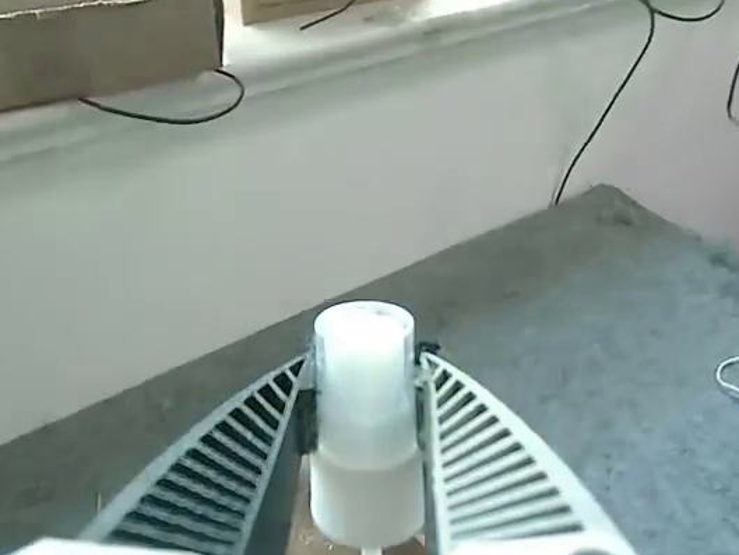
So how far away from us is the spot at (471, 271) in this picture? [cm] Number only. 66.9
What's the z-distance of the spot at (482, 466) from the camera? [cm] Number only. 9.8
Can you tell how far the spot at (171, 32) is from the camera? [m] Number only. 0.360
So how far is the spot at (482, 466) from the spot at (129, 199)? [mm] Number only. 419
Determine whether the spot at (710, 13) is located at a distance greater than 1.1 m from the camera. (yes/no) No.
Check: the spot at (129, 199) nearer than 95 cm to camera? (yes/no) Yes.
